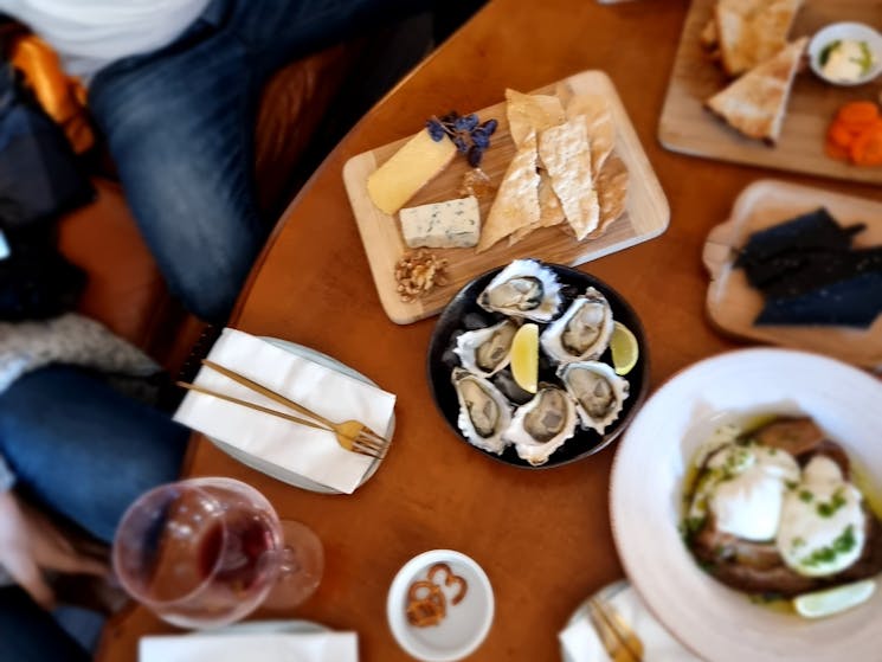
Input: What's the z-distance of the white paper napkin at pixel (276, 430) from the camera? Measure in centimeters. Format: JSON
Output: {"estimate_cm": 109.5}
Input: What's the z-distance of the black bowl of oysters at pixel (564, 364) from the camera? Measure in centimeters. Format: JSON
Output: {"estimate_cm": 104.8}
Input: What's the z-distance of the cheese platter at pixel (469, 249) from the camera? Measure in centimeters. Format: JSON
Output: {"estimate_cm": 114.5}
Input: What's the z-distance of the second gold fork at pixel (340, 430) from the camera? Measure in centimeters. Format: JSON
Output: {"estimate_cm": 107.6}
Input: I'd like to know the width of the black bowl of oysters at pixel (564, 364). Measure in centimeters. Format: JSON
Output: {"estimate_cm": 19.9}
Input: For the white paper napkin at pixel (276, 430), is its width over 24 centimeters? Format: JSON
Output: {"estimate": false}
